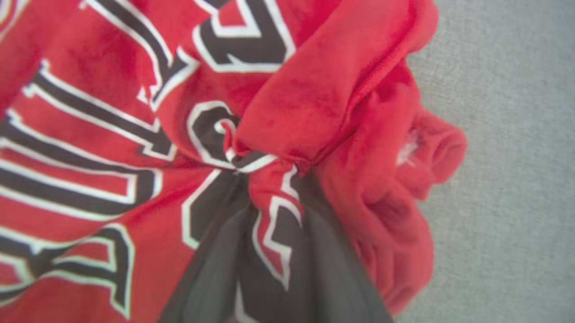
depth of the grey cloth-covered desk at pixel (x=517, y=179)	91 mm
the spot at (x=501, y=302) distance from lens	94 mm
3D distance between the spot at (x=513, y=65) and the spot at (x=474, y=298)	105 mm
the spot at (x=492, y=299) z distance from camera	93 mm
range to the spot at (x=474, y=298)	93 mm
